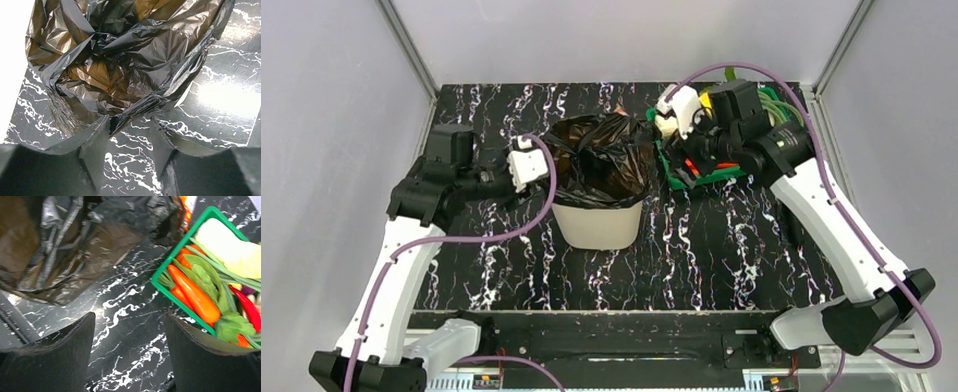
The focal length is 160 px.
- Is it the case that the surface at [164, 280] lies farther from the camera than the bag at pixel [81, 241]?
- yep
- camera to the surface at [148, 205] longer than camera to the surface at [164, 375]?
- nope
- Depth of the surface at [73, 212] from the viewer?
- 12.1cm.
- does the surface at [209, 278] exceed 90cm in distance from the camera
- nope
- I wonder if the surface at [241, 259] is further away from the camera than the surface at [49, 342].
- yep
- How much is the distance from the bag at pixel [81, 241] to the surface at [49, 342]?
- Just about 9.0cm.
